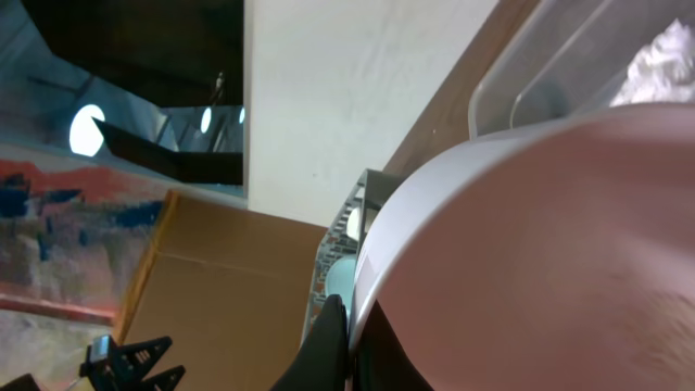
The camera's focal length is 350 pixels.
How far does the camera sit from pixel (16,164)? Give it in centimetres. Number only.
106.8
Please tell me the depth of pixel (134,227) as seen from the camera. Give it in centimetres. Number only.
113.3
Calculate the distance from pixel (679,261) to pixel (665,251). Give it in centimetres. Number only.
0.5
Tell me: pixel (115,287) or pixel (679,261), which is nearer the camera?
pixel (679,261)
